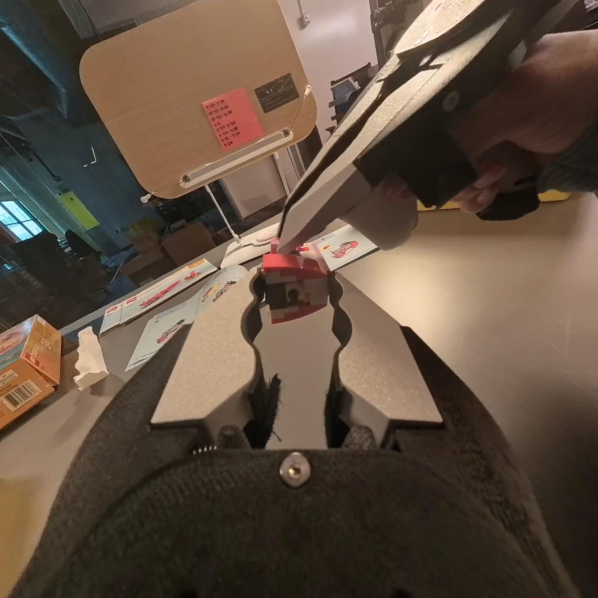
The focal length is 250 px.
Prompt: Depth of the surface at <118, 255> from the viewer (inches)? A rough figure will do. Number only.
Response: 170

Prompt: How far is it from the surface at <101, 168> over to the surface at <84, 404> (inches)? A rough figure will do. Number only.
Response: 212

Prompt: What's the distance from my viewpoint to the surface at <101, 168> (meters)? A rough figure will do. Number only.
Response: 4.14

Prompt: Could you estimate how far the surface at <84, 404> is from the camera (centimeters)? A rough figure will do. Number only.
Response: 30

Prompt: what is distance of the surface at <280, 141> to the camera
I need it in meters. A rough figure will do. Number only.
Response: 0.45

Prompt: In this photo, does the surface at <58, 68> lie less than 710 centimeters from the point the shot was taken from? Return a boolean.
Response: true

